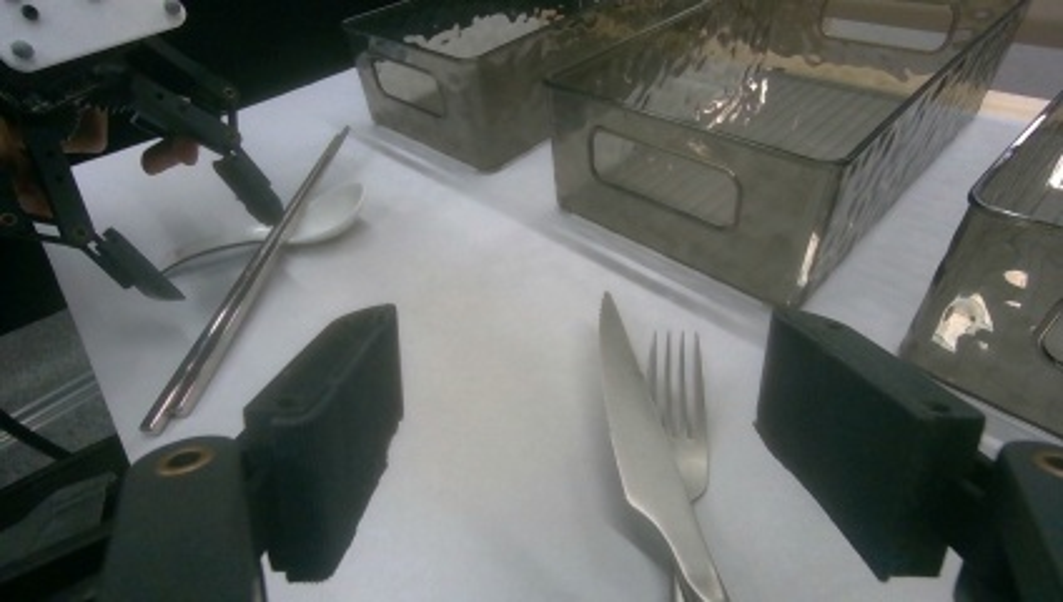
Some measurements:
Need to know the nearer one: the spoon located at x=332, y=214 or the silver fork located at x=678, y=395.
the silver fork
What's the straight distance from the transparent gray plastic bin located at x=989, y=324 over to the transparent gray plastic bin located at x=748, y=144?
10.3 centimetres
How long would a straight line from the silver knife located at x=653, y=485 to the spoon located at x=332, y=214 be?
25.1 centimetres
